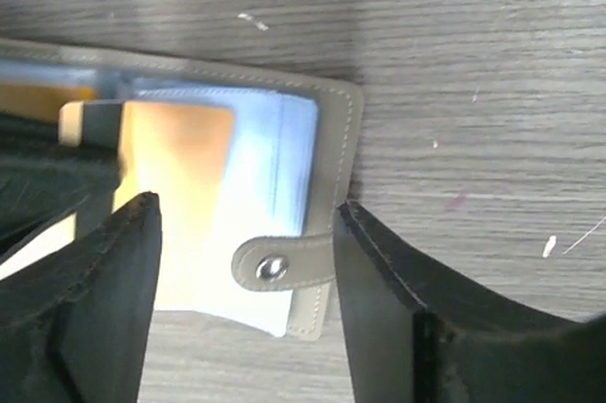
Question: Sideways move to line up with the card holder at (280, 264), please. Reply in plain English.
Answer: It's 10 mm to the right.

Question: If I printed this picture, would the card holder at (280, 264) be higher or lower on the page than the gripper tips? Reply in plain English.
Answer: The card holder at (280, 264) is lower in the picture.

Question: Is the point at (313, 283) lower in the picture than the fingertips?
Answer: Yes.

